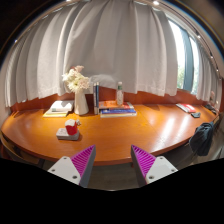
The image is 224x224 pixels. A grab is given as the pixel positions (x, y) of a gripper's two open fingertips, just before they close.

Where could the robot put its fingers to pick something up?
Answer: [[64, 126], [78, 126]]

